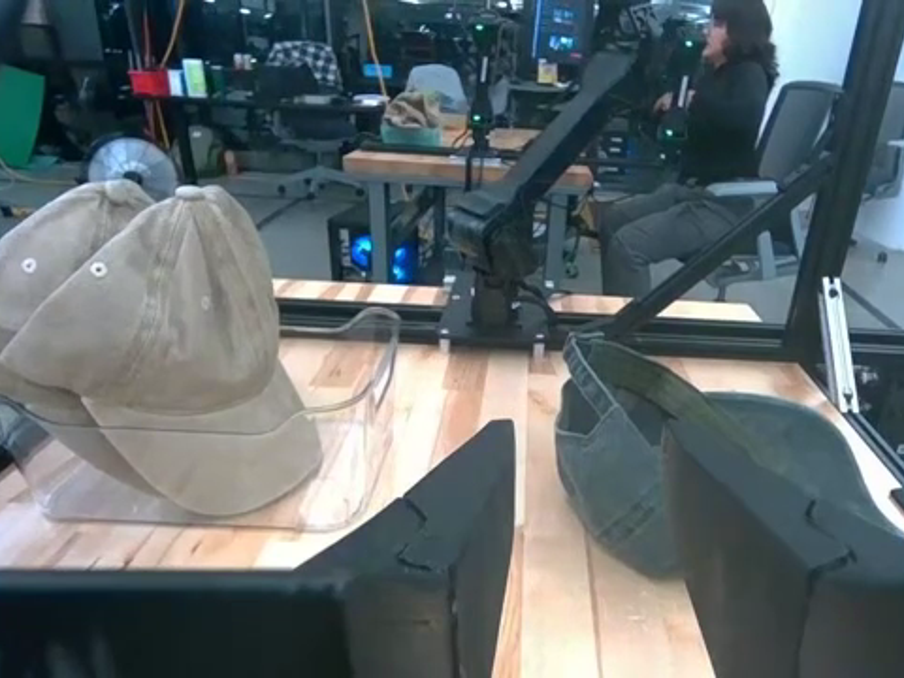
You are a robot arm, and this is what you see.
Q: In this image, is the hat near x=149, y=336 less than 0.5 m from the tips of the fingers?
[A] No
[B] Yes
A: [B]
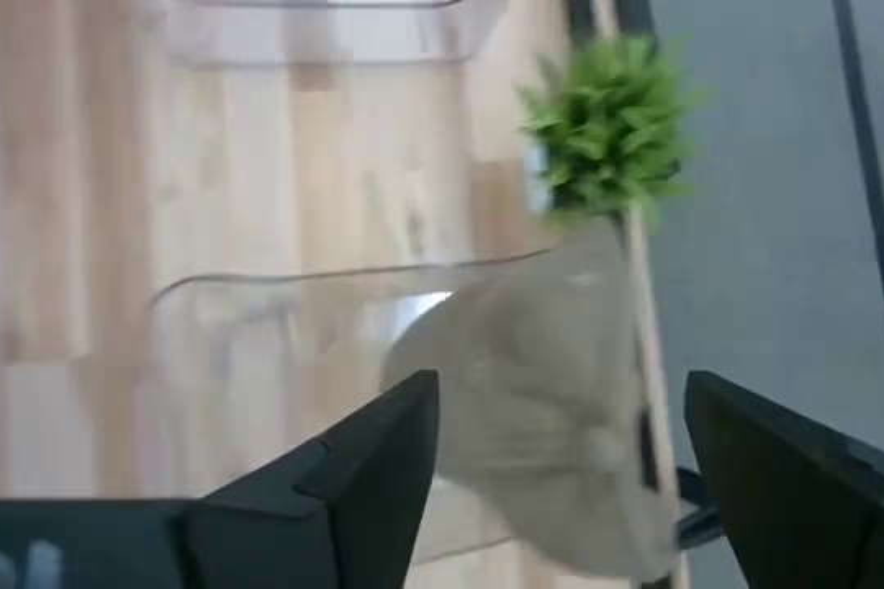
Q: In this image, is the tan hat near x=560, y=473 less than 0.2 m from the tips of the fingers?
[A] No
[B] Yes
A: [B]
